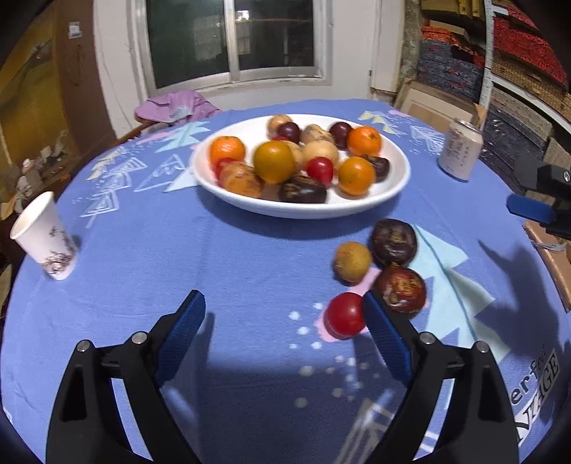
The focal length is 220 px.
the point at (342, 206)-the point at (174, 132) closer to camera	point at (342, 206)
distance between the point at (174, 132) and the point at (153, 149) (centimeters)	8
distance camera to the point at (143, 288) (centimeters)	15
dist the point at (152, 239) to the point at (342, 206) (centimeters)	18
